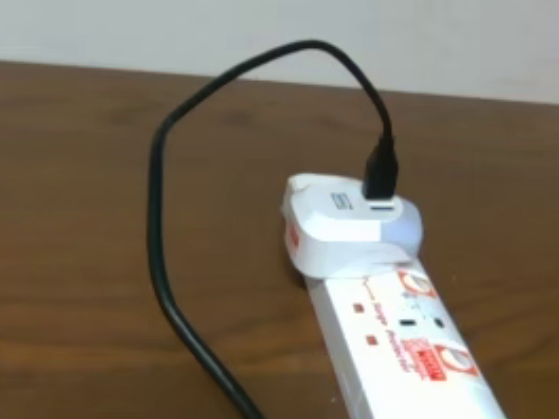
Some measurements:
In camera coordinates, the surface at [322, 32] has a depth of 61.0 centimetres.
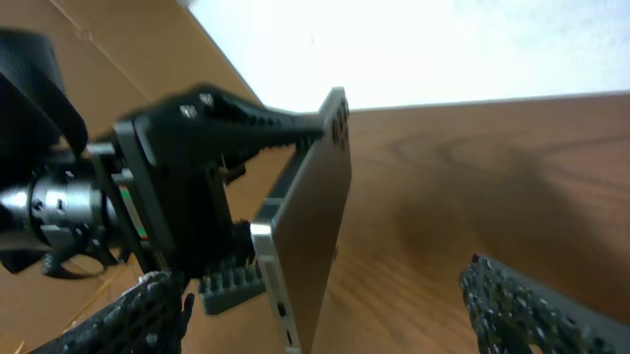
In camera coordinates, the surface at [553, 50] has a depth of 35.2 centimetres.
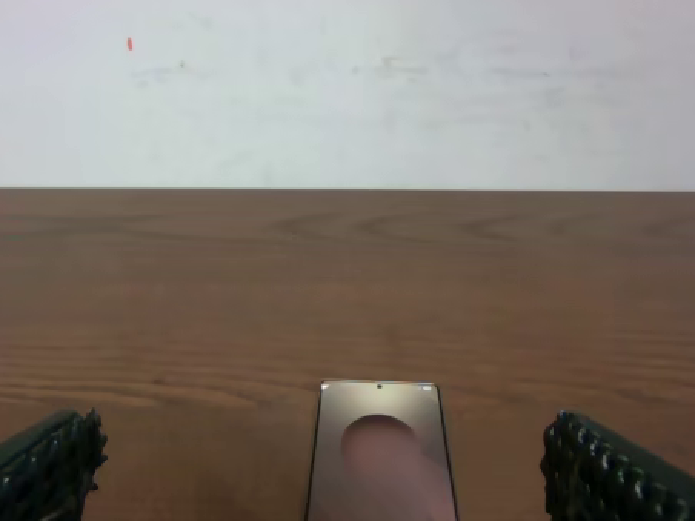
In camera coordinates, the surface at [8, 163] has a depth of 56.8 centimetres.
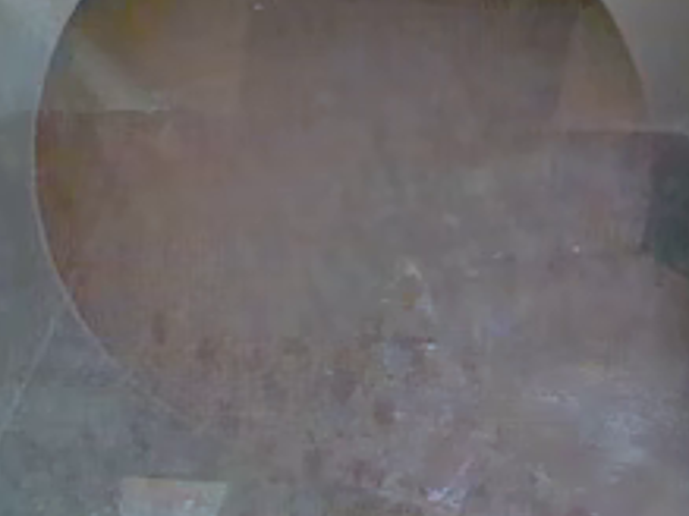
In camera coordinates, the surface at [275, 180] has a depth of 7.8 centimetres.
